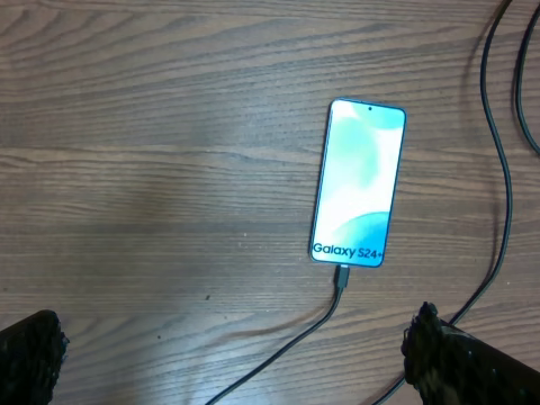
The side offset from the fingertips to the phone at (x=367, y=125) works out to 4.7 inches to the right.
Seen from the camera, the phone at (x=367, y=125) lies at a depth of 13.8 inches.
